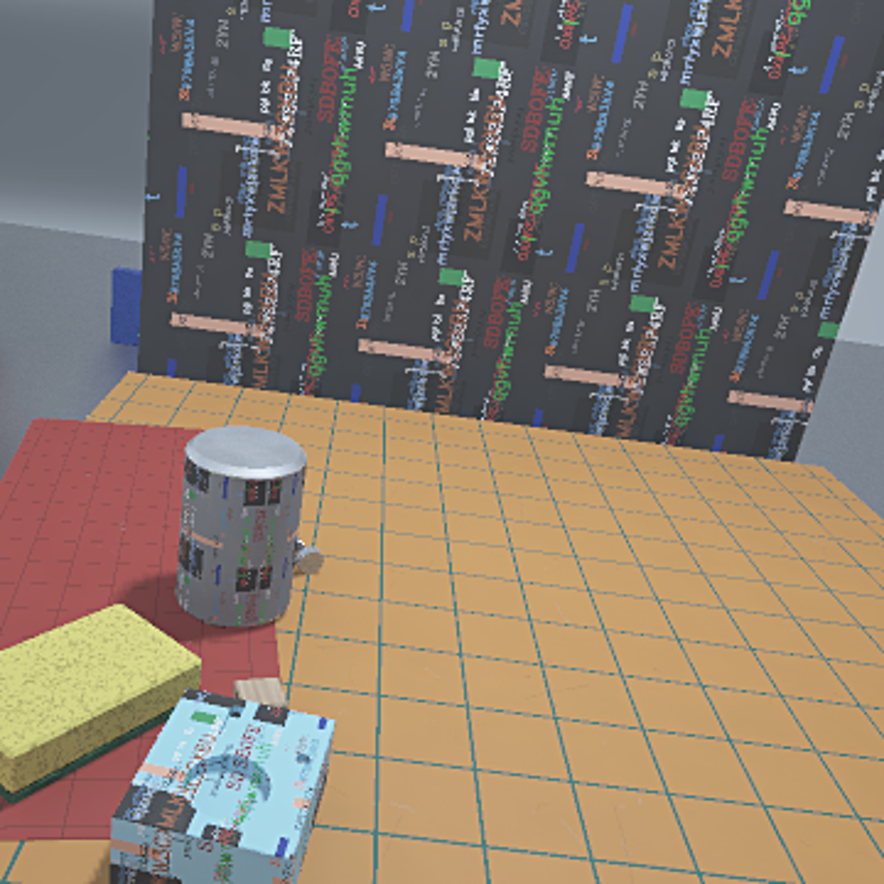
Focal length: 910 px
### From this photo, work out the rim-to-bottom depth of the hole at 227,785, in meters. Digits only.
0.008

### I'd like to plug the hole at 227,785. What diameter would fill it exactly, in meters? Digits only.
0.038

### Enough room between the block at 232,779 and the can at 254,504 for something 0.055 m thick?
Yes.

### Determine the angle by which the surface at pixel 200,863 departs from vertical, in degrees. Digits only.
0

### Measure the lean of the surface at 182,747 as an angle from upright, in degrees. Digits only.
90

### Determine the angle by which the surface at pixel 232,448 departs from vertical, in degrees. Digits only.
90

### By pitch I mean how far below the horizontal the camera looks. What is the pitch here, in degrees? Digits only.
21

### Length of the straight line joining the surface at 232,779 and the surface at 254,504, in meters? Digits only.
0.169

